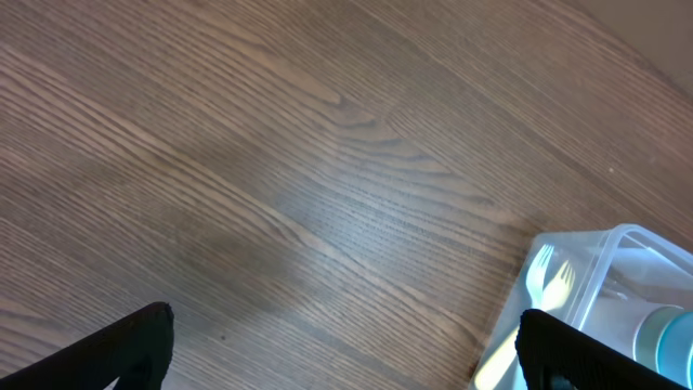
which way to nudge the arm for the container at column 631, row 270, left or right I'm going with right.
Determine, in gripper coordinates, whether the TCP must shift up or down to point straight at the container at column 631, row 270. Move down.
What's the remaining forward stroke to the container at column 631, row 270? 21.1 centimetres ahead.
